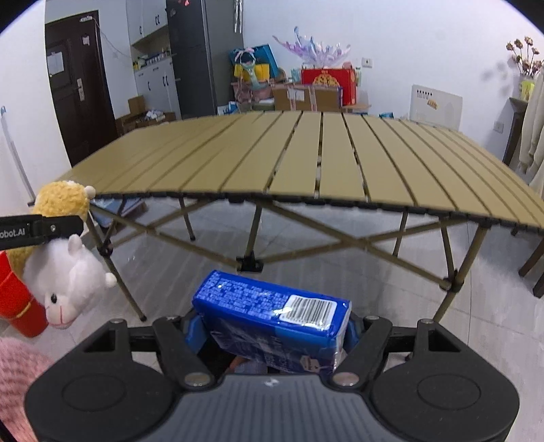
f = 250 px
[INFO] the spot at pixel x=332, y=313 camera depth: 9 centimeters
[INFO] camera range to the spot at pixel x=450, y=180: 31 centimeters
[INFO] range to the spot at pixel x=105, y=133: 264 centimeters
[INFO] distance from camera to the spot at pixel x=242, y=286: 11 centimeters
